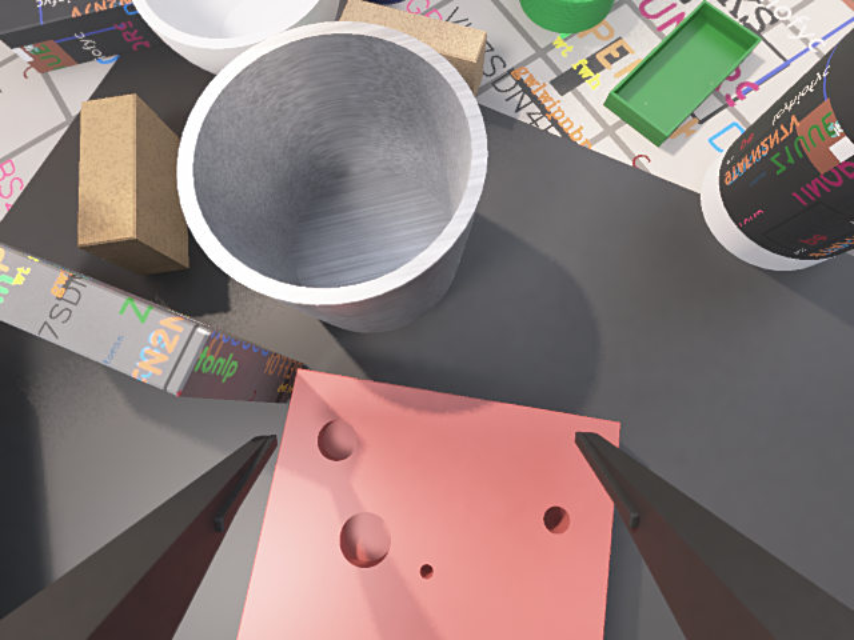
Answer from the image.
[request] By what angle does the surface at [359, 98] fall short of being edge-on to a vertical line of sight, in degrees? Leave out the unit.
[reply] 4
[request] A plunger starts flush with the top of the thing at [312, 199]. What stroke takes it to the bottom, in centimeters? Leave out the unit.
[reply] 7.8
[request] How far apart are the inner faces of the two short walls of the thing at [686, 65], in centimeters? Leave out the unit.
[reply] 7.2
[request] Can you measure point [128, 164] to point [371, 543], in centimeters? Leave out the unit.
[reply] 18.7
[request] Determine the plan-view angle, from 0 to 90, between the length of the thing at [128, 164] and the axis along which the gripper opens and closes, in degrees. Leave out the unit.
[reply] 83
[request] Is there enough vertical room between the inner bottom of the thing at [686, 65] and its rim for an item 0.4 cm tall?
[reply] Yep.
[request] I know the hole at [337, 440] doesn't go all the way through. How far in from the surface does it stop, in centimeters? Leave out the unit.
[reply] 0.9
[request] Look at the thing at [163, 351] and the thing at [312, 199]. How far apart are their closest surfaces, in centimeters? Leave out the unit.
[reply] 1.6
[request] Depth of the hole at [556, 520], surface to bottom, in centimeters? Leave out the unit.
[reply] 1.3
